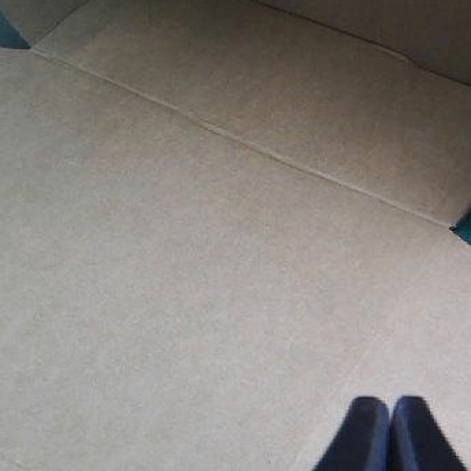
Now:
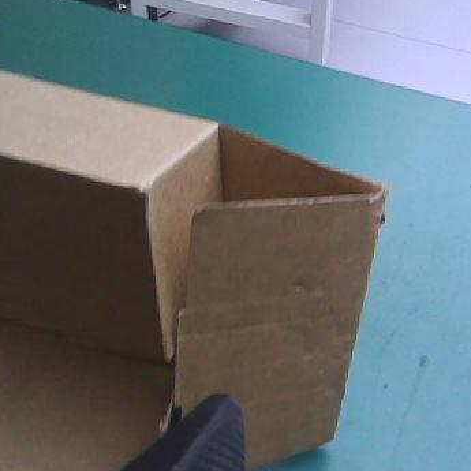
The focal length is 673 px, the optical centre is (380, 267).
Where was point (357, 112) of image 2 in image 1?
out of view
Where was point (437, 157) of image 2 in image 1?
out of view
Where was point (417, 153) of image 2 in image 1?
out of view
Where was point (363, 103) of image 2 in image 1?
out of view
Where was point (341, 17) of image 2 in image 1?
out of view
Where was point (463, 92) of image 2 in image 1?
out of view
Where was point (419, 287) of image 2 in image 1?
out of view
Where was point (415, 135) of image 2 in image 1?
out of view
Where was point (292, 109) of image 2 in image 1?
out of view
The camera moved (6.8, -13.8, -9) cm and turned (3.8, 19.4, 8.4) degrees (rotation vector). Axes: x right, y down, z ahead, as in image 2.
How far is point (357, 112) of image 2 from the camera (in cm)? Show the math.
Same point in image 1: out of view, so can't triangulate
Estimated depth ~ 70.4 cm
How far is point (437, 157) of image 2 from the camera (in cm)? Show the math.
Same point in image 1: out of view, so can't triangulate
Estimated depth ~ 67.5 cm
